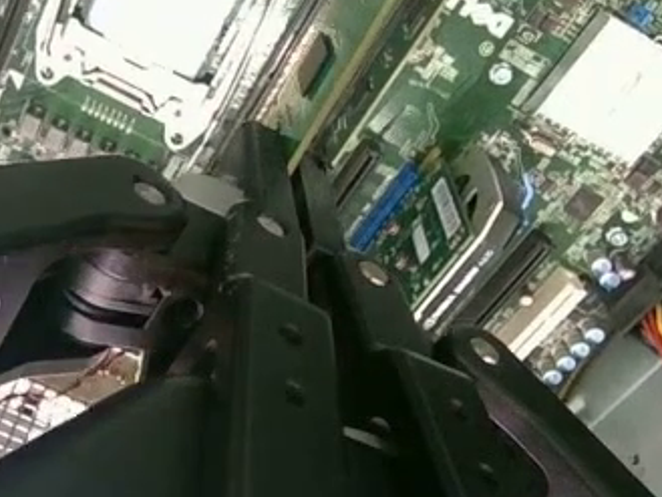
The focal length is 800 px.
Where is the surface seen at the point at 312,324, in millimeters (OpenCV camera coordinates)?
(-2, 9, 99)

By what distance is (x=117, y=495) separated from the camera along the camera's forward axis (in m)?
0.069

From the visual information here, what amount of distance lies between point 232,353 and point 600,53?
240mm

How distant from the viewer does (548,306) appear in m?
0.341

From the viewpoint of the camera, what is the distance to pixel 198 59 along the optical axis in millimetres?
286

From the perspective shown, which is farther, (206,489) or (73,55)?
(73,55)

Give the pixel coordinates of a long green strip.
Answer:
(389, 5)

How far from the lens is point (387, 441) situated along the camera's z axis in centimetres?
9.8

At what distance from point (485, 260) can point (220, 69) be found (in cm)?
11.7

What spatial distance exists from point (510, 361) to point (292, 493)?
0.063 m

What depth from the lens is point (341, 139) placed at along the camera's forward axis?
31.2 centimetres

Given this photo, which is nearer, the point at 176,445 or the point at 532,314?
the point at 176,445

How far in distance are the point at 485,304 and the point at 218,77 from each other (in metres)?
0.148

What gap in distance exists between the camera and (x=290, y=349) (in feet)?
0.301

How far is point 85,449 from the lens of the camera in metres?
0.072

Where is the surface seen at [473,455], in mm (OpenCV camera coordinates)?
(15, 23, 90)

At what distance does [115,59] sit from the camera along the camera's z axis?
0.284 m

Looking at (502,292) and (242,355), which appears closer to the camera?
(242,355)
